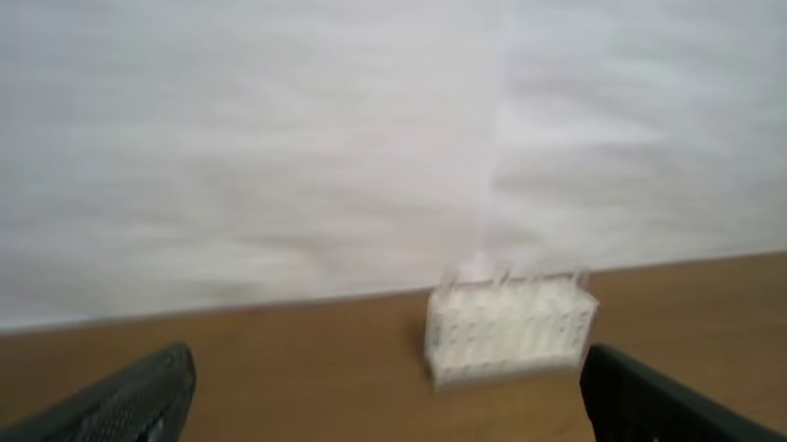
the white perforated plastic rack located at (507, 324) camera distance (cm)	44
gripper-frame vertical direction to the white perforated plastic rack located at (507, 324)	down
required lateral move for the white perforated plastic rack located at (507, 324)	right
